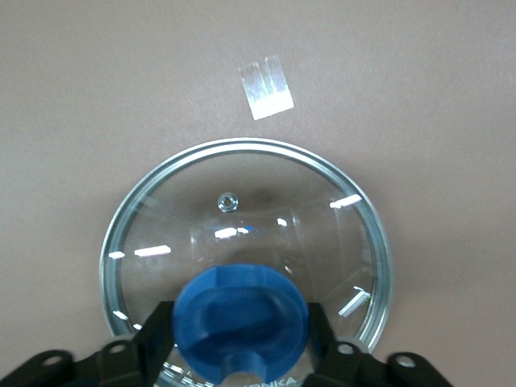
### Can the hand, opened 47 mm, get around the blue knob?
no

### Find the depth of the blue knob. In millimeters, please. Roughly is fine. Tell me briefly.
The camera is separated from the blue knob by 137 mm.

